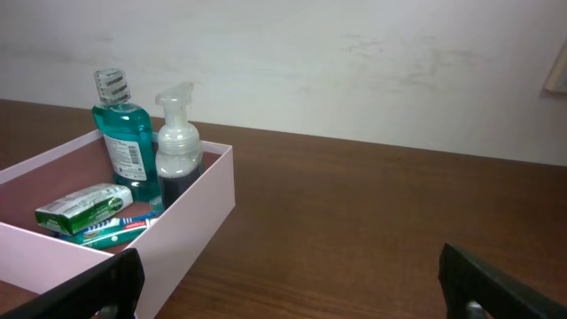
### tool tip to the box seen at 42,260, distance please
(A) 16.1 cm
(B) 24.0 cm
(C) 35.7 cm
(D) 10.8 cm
B

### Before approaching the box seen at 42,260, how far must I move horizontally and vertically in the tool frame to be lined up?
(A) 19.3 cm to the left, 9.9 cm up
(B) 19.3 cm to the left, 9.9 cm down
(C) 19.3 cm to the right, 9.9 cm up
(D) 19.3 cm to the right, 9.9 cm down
B

